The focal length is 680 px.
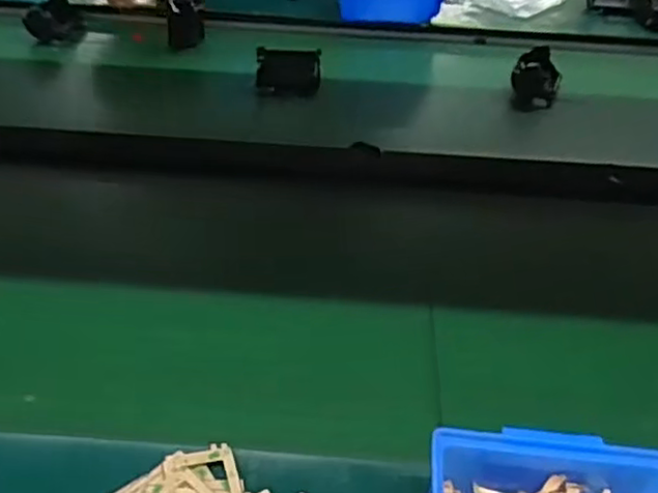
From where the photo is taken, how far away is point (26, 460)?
14.52 inches

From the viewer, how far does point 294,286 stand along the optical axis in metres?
0.874

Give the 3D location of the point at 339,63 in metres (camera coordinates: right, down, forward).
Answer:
(0.013, -0.240, 0.891)

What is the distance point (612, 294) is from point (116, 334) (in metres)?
0.545

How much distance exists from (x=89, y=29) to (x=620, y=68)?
2.279ft

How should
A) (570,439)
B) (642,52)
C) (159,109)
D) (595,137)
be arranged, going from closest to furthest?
1. (570,439)
2. (595,137)
3. (159,109)
4. (642,52)

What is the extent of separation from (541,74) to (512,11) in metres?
0.247

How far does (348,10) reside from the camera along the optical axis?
0.885 metres

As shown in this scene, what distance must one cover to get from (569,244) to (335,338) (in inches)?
16.11

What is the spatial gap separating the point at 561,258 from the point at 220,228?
412mm

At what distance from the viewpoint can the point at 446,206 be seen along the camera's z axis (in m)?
0.843

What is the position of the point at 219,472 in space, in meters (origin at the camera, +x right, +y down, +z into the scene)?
(-0.061, 0.126, 0.376)

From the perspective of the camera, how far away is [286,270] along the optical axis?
0.871 meters

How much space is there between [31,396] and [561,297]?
0.591 metres

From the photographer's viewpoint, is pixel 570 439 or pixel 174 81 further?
pixel 174 81

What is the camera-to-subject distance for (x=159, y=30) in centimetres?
82.6

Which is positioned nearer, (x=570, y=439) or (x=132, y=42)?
(x=570, y=439)

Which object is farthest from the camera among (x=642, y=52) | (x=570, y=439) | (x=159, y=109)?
(x=642, y=52)

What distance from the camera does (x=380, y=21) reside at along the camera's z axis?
2.940 ft

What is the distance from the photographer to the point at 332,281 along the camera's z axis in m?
0.876

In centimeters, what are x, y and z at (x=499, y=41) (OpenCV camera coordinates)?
(22.5, -26.9, 89.6)

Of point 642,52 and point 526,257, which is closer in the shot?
point 526,257

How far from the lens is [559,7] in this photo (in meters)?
0.977
